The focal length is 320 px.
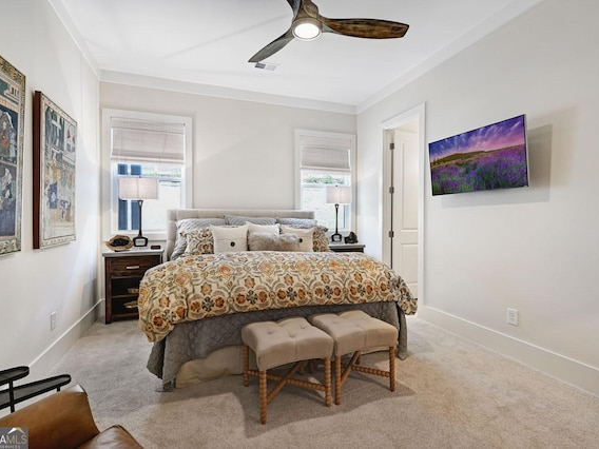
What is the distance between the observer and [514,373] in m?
2.42

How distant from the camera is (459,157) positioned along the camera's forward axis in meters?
3.07

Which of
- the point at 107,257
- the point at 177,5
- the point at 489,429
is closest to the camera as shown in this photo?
the point at 489,429

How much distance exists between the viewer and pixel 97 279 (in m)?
3.88

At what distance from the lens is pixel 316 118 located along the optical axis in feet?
16.3

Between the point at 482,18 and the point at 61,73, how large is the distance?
3669 mm

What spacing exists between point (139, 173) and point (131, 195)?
0.62 metres

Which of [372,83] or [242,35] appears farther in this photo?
[372,83]

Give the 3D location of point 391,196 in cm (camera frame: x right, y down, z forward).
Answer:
(130, -39, 456)

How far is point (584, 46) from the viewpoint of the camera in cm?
221

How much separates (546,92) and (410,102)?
1.64 m

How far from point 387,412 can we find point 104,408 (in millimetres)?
1683

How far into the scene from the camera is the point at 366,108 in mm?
4910

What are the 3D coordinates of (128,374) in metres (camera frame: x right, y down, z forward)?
(-1.26, 1.10, 2.38)

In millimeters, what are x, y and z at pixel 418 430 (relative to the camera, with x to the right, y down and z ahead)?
(639, 1111, 1748)

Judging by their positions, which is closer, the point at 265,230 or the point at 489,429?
the point at 489,429

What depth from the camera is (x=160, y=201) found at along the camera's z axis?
14.0 feet

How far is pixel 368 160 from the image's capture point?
487 cm

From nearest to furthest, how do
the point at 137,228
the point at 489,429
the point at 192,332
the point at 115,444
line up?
the point at 115,444, the point at 489,429, the point at 192,332, the point at 137,228

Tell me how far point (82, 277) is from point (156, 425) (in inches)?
85.8

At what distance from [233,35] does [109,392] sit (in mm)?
3181

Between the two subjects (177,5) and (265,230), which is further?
(265,230)

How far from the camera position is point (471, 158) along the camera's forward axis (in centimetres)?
292
